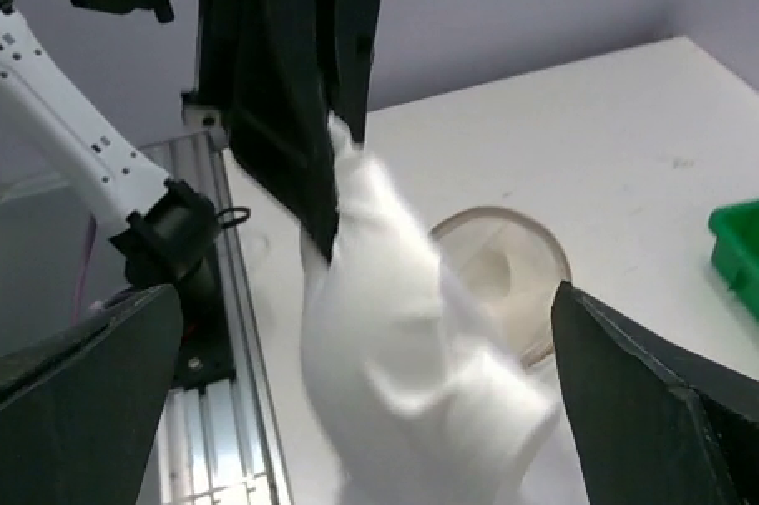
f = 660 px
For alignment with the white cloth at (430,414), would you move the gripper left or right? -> right
